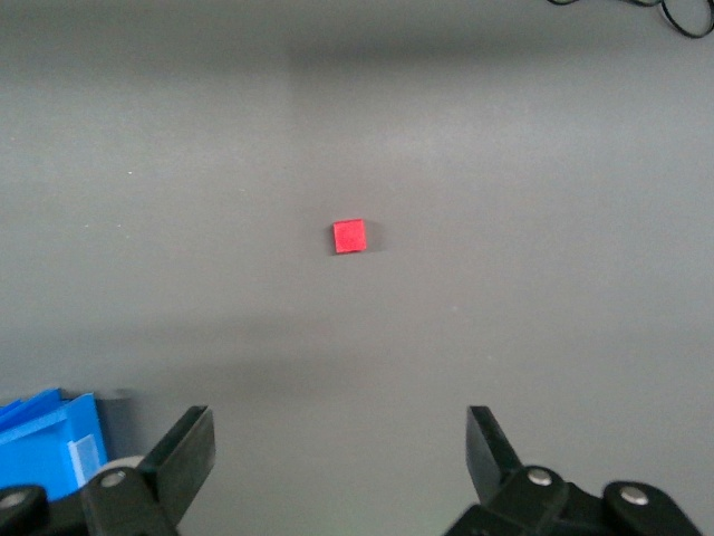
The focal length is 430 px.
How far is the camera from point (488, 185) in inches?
21.77

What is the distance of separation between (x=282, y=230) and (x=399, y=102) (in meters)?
0.22

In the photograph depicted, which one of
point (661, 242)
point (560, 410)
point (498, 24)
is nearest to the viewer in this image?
point (498, 24)

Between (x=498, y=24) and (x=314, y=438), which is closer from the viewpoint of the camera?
(x=498, y=24)

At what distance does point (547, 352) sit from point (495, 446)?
1.725 feet

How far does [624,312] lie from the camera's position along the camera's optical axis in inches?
23.01

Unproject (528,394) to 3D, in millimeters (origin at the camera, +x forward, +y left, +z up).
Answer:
(604, -237, -176)

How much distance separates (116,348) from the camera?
586 millimetres

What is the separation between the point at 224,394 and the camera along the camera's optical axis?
1.965 ft

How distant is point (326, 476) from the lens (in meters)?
0.62

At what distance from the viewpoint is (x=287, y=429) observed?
0.61 meters

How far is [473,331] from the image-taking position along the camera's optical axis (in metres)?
0.59

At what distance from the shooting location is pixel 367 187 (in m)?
0.55

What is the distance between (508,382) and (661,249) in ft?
0.88

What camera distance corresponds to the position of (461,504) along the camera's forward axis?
2.081 feet

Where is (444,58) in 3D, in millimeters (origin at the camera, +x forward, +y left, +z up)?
(525, -104, 258)

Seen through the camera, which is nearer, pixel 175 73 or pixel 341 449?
pixel 175 73

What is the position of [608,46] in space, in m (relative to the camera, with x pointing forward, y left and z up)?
(0.525, -0.305, 0.274)

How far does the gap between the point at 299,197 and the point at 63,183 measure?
30.2 cm

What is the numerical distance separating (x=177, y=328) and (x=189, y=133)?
0.26 meters

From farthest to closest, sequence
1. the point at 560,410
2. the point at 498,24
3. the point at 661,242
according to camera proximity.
the point at 560,410, the point at 661,242, the point at 498,24

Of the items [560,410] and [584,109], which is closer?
[584,109]

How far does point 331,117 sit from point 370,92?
5.7 cm
